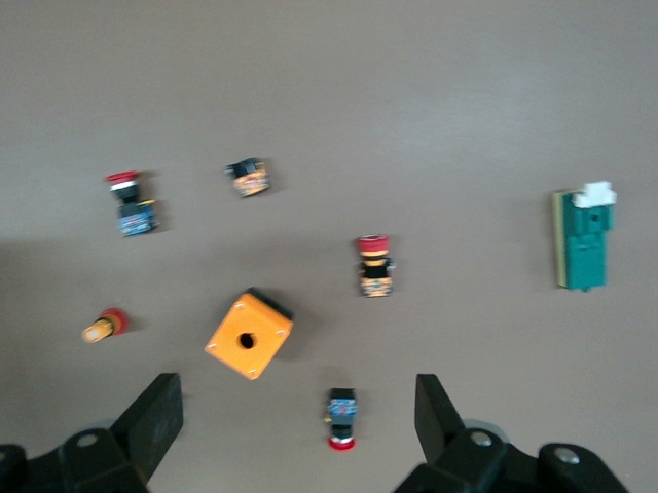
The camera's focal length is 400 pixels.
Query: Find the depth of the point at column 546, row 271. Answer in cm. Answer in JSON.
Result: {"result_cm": 51.2}
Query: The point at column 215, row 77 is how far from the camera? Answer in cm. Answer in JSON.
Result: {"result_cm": 48.5}
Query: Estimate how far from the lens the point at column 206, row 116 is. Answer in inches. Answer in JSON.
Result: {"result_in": 19.5}
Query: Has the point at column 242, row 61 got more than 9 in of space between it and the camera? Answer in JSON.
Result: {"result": true}
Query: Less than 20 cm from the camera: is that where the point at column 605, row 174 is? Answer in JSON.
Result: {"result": false}
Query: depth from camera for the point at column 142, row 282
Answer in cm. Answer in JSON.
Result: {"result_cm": 53.8}
